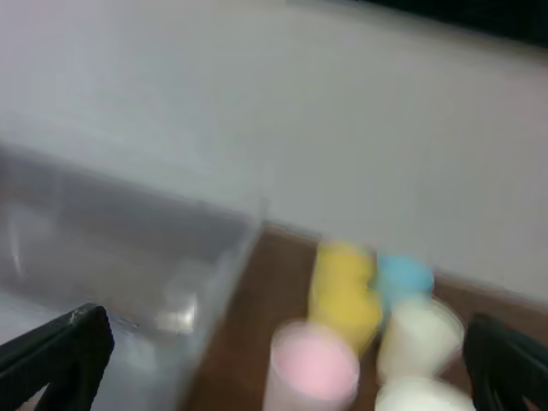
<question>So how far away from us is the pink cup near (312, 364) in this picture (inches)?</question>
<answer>around 13.7in</answer>
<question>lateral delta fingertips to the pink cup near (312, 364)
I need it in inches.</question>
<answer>right 1.1in</answer>
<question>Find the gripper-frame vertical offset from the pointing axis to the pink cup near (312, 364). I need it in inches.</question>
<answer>down 8.3in</answer>
